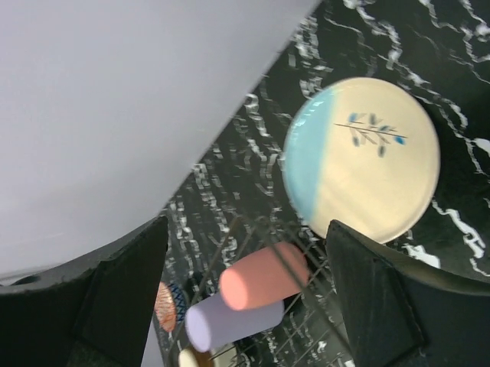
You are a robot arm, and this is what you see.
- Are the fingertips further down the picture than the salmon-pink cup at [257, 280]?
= No.
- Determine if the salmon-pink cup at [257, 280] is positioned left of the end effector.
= No.
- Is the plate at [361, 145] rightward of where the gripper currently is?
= Yes.
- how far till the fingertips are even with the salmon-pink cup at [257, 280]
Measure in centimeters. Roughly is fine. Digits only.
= 7
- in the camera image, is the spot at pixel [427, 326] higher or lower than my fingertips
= Lower.
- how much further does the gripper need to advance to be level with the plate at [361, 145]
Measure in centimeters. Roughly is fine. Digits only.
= 19
